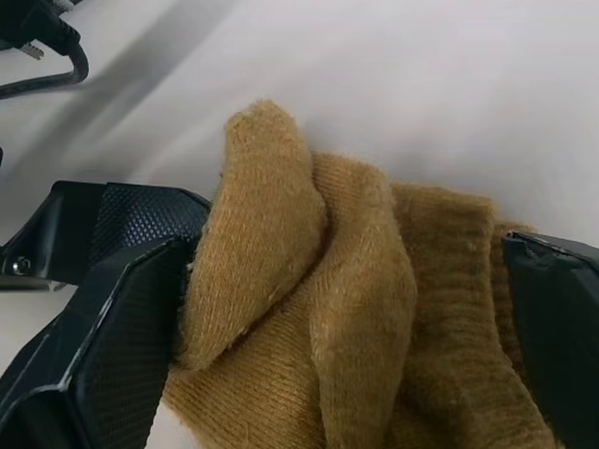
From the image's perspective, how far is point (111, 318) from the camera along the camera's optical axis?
6.5cm

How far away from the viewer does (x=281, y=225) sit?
0.308 ft

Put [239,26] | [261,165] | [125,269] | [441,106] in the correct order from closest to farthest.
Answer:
[125,269]
[261,165]
[441,106]
[239,26]

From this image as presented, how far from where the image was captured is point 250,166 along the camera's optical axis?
0.094 m

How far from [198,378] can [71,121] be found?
6.01 inches

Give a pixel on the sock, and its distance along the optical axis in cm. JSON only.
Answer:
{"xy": [344, 323], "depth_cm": 8.9}

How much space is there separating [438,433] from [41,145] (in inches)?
7.39

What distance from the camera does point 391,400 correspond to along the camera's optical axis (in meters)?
0.092

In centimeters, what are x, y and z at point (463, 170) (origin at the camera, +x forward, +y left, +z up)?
(14.0, -5.0, 1.7)

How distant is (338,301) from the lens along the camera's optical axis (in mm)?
91

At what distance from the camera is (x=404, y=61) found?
0.174 metres

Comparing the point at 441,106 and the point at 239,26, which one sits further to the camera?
the point at 239,26

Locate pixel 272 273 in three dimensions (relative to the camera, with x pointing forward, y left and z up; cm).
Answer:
(9.2, 0.6, -1.0)

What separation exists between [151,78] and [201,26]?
0.037m

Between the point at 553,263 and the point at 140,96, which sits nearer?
the point at 553,263

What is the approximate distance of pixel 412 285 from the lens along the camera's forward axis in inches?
3.92

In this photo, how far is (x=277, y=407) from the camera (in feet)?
0.286
